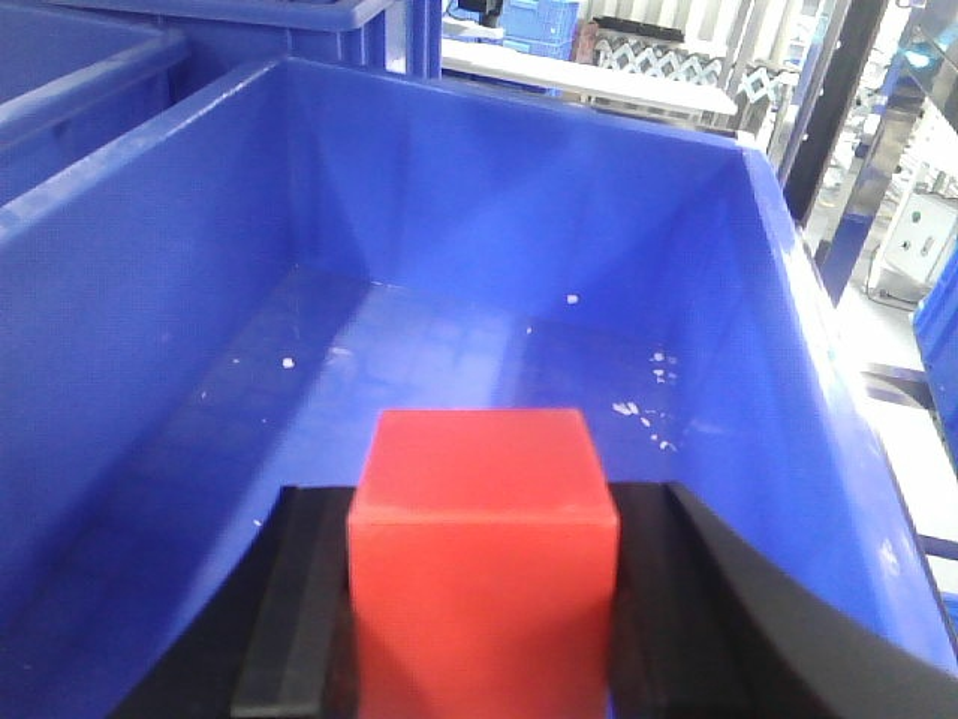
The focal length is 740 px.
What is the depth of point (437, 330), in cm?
56.7
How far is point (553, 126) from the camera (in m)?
0.515
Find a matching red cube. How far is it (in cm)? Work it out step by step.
Location: (482, 547)
Opposite edges: (349, 563), (615, 563)
Span in pixels = 615 − 349 = 266 px
Actual span ≈ 3.3 cm
Distance = focal length × actual span / span in pixels = 740 × 3.3 / 266 = 9.2 cm
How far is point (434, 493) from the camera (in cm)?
9.6
